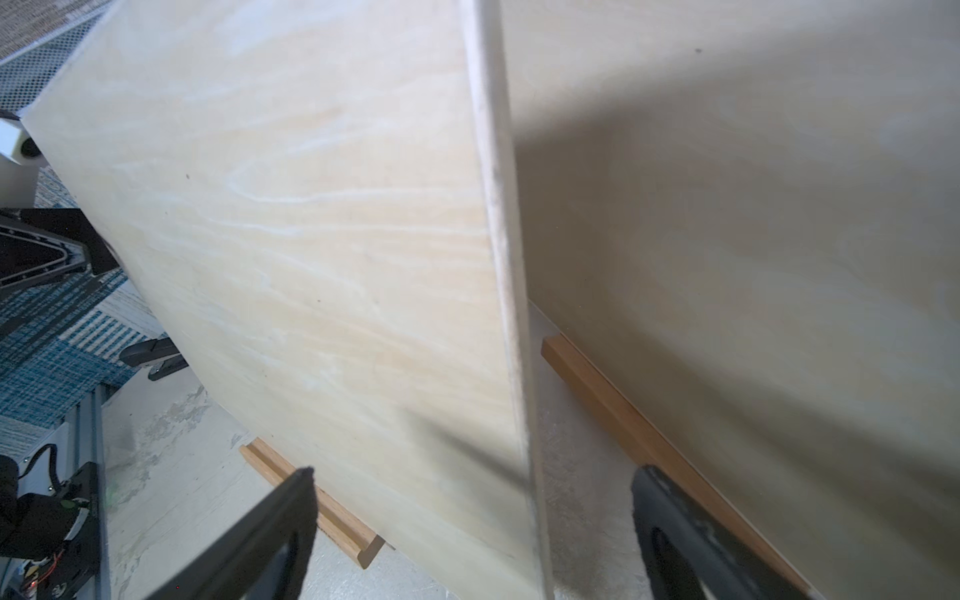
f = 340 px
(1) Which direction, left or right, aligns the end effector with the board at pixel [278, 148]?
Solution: Easy: left.
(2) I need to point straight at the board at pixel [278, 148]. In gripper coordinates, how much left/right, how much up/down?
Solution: The gripper should go 2.0 in left and 3.2 in up.
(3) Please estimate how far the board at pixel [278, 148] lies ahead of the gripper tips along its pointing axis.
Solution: The board at pixel [278, 148]: 1.2 in.
